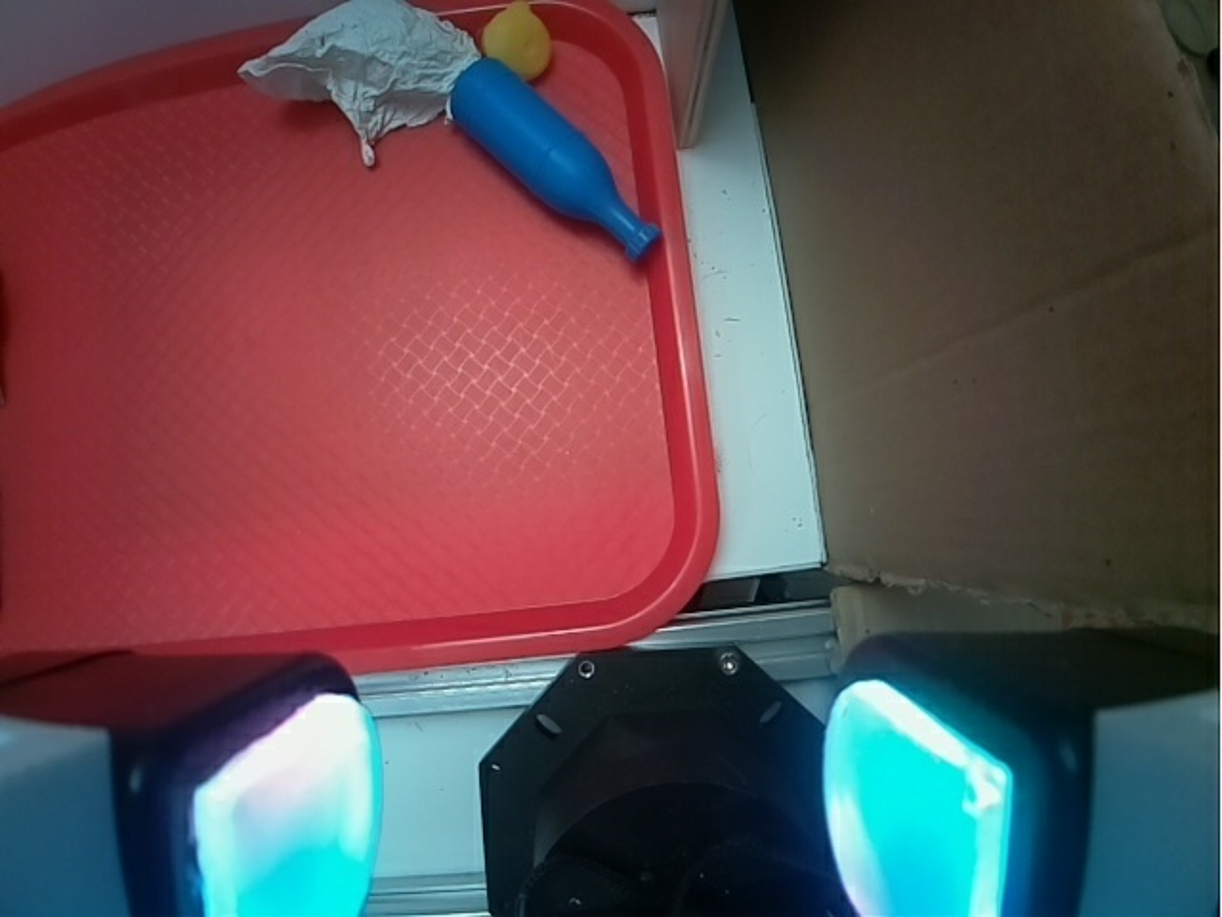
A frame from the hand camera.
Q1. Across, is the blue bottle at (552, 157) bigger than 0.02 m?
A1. yep

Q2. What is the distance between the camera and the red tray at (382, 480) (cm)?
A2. about 28.4 cm

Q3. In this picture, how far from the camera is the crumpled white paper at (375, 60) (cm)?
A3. about 26.0 cm

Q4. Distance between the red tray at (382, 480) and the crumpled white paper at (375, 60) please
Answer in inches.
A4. about 7.2 in

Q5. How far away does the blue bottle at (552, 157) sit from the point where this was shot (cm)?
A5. about 26.4 cm

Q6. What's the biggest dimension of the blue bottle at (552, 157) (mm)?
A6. about 113 mm

